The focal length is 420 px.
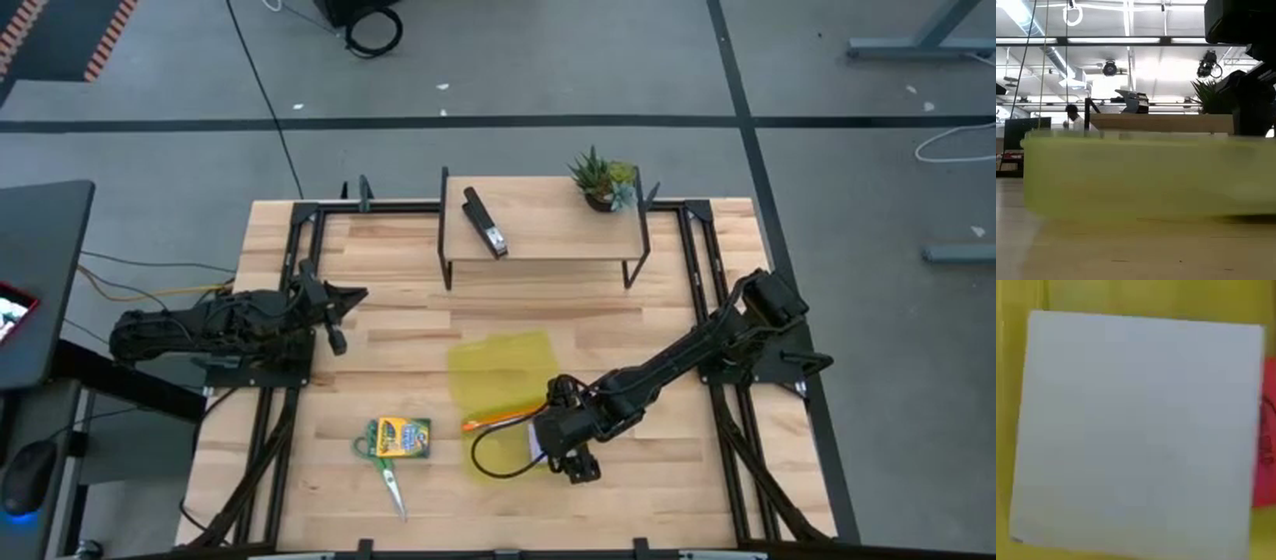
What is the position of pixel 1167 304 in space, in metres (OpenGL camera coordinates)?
(0.011, 0.041, -0.148)

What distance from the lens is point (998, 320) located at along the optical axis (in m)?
0.144

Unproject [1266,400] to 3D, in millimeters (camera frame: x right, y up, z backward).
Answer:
(44, 7, -145)

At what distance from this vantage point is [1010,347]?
0.144m

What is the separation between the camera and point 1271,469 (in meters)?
0.146

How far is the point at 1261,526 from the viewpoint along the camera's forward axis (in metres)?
0.153

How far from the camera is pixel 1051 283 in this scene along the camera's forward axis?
14.5 cm

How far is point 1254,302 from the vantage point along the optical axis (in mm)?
148

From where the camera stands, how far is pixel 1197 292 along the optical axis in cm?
14.8

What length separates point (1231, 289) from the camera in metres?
0.148

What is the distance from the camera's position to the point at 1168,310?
0.148 metres
